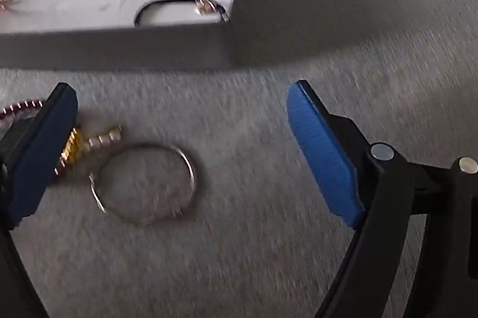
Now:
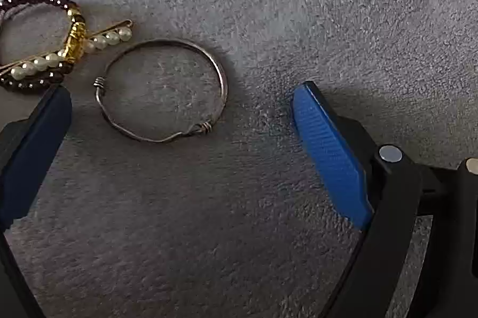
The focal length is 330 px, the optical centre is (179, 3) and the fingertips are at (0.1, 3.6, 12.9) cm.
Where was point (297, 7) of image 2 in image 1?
[260, 106]
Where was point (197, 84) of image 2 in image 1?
[172, 178]
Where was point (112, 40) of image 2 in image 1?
[105, 143]
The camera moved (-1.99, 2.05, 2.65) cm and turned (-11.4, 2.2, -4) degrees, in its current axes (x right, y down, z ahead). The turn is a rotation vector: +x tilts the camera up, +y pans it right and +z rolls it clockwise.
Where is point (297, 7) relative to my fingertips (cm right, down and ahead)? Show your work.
Same point in image 1: (260, 106)
Lens distortion: small
With the camera's turn undone = (260, 106) rotated by (11.4, -2.2, 4) degrees = (239, 41)
Disparity in x = 239 - 297 = -58 px
Pixels from centre = 239 - 179 = 60 px
Depth = (focal length × move right - pixels from centre × move ahead) / disparity = (330 × (-1.99) - 60 × 2.65) / (-58) = (-656.7 - 159) / (-58) = -815.7 / (-58) = 14.1 cm
Right of the camera ≈ 5.3 cm
Down from the camera ≈ 0.2 cm
From the fingertips = (right, down, depth) - fingertips = (5.3, 0.2, 14.1) - (0.1, 3.6, 12.9) = (5.2, -3.4, 1.2) cm
If I closed now, would that point be between the fingertips? no
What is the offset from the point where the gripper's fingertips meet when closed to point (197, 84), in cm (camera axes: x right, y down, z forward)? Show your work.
Same point in image 1: (172, 178)
Lens distortion: noticeable, but triangulation still works here
With the camera's turn undone = (172, 178) rotated by (11.4, -2.2, 4) degrees = (151, 100)
Disparity in x = 151 - 197 = -46 px
Pixels from centre = 151 - 179 = -28 px
Depth = (focal length × move right - pixels from centre × move ahead) / disparity = (330 × (-1.99) - (-28) × 2.65) / (-46) = (-656.7 - (-74.2)) / (-46) = -582.5 / (-46) = 12.7 cm
Right of the camera = (x - centre x) × depth / focal length = (197 - 179) × 12.7 / 330 = 0.7 cm
Down from the camera = (y - centre y) × depth / focal length = (84 - 3) × 12.7 / 330 = 3.1 cm
From the fingertips = (right, down, depth) - fingertips = (0.7, 3.1, 12.7) - (0.1, 3.6, 12.9) = (0.6, -0.5, -0.2) cm
If I closed now, would that point be between the fingertips? yes
